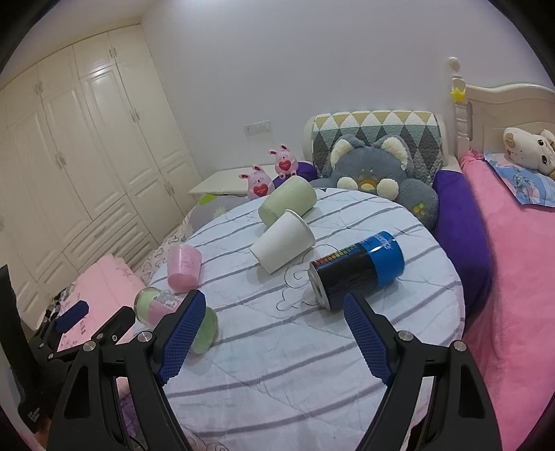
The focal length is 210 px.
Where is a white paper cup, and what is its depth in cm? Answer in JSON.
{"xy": [288, 237], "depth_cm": 31.6}
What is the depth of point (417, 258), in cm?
26.3
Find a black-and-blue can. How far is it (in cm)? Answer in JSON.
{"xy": [370, 263], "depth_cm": 22.2}
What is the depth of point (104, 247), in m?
1.399
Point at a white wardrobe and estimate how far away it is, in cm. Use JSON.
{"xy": [99, 172], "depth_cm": 127.9}
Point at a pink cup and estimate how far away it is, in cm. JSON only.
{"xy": [184, 259], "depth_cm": 35.3}
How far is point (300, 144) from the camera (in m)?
1.300
